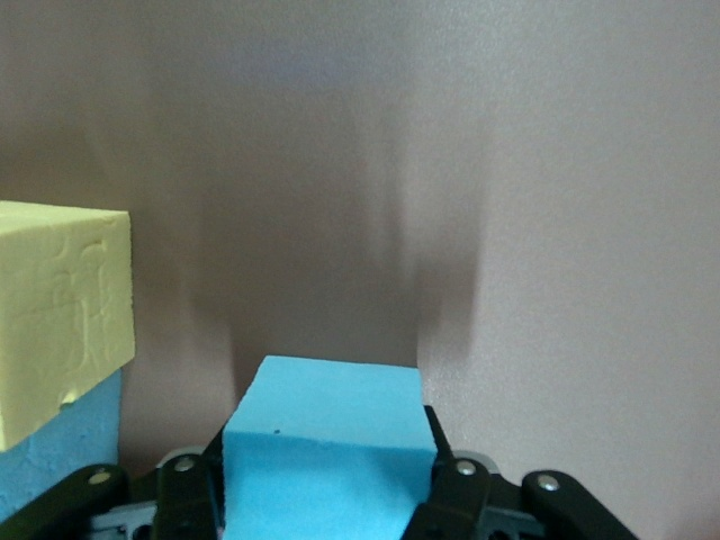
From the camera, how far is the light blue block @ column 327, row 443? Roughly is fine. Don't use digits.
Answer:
five inches
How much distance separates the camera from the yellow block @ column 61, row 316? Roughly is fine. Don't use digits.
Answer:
five inches
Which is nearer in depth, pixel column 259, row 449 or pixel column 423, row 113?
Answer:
pixel column 259, row 449
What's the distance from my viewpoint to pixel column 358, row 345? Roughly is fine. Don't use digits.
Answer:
seven inches
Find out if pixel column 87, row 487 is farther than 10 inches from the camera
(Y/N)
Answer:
N
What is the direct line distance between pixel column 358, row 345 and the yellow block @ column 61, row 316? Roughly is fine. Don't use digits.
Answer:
four inches
